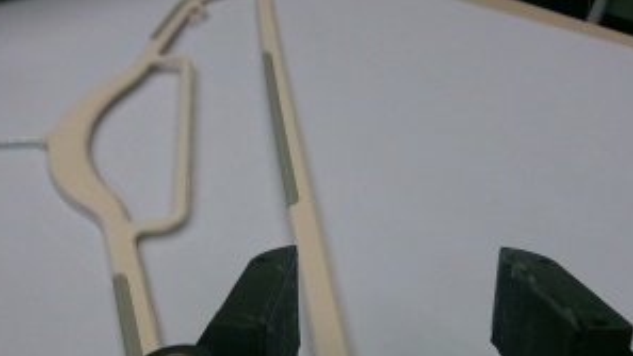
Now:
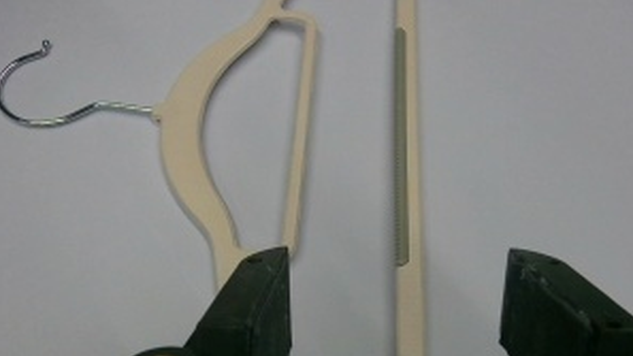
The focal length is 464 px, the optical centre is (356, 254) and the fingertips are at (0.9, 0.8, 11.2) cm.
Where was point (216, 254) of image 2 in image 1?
[107, 232]
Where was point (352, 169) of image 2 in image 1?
[236, 150]
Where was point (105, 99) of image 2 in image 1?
out of view
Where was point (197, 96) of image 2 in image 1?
[82, 125]
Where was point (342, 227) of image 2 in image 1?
[231, 191]
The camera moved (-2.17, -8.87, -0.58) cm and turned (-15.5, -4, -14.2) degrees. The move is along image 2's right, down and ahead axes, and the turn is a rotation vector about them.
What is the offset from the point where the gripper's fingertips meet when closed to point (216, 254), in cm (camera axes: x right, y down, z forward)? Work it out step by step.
Match in image 1: (107, 232)
Lens distortion: small
Corrected for the turn = (107, 232) rotated by (15.5, 4, 14.2) degrees = (161, 45)
Disparity in y = 45 − 254 = -209 px
Pixels from centre = 45 − 254 = -209 px
Depth = (focal length × move down − pixels from centre × move ahead) / disparity = (464 × (-8.87) − (-209) × (-0.58)) / (-209) = (-4115.68 − 121.22) / (-209) = -4236.9 / (-209) = 20.3 cm
Right of the camera = (x − centre x) × depth / focal length = (216 − 356) × 20.3 / 464 = -6.1 cm
Down from the camera = (y − centre y) × depth / focal length = (254 − 254) × 20.3 / 464 = 0.0 cm
From the fingertips = (right, down, depth) − fingertips = (-6.1, 0.0, 20.3) − (0.9, 0.8, 11.2) = (-7.0, -0.8, 9.1) cm
Between the fingers? no
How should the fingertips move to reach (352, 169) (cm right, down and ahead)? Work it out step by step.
Match in image 1: (236, 150)
Lens distortion: small
Corrected for the turn = (236, 150) rotated by (15.5, 4, 14.2) degrees = (307, -16)
Disparity in y = -16 − 169 = -185 px
Pixels from centre = -16 − 254 = -270 px
Depth = (focal length × move down − pixels from centre × move ahead) / disparity = (464 × (-8.87) − (-270) × (-0.58)) / (-185) = (-4115.68 − 156.6) / (-185) = -4272.28 / (-185) = 23.1 cm
Right of the camera = (x − centre x) × depth / focal length = (352 − 356) × 23.1 / 464 = -0.2 cm
Down from the camera = (y − centre y) × depth / focal length = (169 − 254) × 23.1 / 464 = -4.2 cm
From the fingertips = (right, down, depth) − fingertips = (-0.2, -4.2, 23.1) − (0.9, 0.8, 11.2) = (-1.1, -5.0, 11.9) cm
Between the fingers? no
